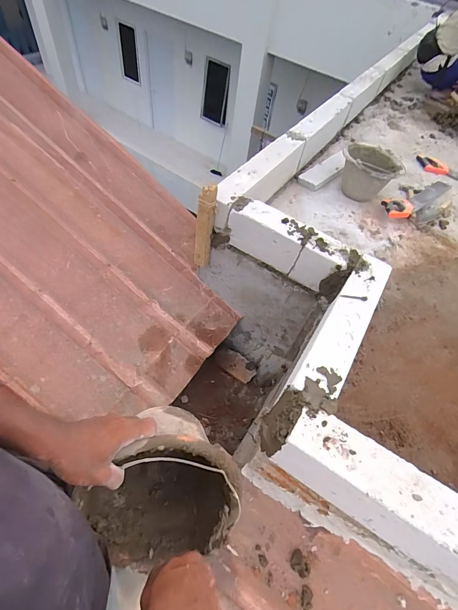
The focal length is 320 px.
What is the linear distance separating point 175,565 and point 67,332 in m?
0.903

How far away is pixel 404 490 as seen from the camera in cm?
57.9

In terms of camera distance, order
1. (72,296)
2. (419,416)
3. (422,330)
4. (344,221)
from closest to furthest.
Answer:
(419,416)
(422,330)
(72,296)
(344,221)

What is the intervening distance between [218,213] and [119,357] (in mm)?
622

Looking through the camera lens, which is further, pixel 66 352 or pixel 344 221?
pixel 344 221

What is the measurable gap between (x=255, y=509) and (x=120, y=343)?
0.708 metres

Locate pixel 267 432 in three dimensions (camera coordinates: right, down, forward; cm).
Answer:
(8.1, 26.7, 66.2)

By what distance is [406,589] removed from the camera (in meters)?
0.721

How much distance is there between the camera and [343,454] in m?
0.606

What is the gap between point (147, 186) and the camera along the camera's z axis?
146.9cm

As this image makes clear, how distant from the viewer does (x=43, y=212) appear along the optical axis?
1237 mm

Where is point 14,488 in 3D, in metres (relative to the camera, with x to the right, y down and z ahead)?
(-0.191, 0.164, 0.283)

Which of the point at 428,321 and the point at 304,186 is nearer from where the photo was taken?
the point at 428,321

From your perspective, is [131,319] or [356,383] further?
[131,319]

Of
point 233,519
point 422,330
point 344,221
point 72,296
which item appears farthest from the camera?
point 344,221

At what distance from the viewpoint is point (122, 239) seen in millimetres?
1347

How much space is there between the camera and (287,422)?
638mm

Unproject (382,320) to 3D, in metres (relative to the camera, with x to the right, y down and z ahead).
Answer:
(0.499, 0.050, 1.032)

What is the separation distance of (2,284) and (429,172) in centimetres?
193.5

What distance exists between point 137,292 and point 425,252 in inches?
45.69

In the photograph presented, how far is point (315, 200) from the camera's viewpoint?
137.2 cm

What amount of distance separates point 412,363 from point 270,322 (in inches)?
19.98

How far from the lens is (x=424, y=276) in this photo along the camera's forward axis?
1.178 metres
